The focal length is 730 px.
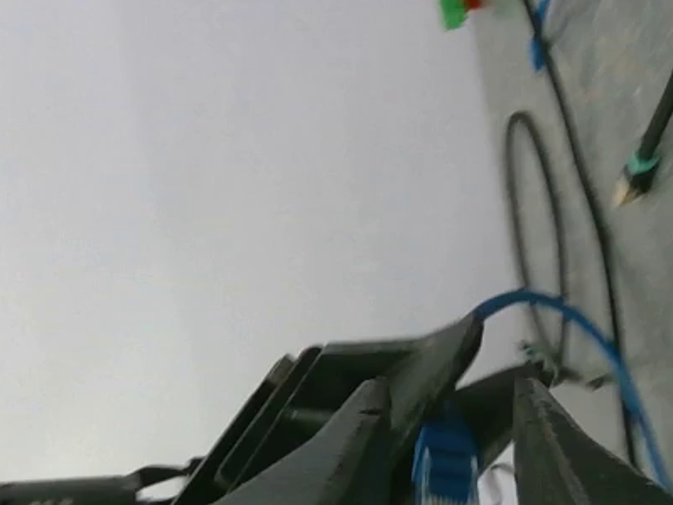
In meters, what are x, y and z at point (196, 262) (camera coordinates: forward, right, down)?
(0.905, -0.161, 0.014)

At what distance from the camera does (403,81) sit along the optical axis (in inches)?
34.36

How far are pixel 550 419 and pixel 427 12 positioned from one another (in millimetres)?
820

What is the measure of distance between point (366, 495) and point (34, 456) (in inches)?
36.40

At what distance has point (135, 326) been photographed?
913 mm

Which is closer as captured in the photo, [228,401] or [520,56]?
[520,56]

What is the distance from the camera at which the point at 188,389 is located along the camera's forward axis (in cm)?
91.1

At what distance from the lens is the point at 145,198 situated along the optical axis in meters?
0.91

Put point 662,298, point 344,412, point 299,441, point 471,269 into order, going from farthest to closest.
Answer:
point 471,269 > point 662,298 > point 299,441 > point 344,412

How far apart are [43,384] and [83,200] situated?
0.733 ft

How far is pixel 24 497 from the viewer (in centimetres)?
27.3

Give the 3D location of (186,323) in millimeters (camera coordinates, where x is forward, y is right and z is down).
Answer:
(908, -175, 86)

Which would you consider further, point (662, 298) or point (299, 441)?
point (662, 298)

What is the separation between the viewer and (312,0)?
0.88 m

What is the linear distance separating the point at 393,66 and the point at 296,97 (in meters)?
0.12

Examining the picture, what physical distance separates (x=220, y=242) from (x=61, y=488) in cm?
63.3

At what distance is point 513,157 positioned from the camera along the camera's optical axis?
677mm

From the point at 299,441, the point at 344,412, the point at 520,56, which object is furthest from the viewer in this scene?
the point at 520,56

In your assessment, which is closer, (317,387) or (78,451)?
(317,387)

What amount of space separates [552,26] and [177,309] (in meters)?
0.59

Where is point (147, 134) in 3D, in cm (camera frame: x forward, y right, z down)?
(90.3, -21.3, -13.4)

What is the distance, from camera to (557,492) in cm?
8.3

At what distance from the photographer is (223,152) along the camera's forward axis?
89.7cm
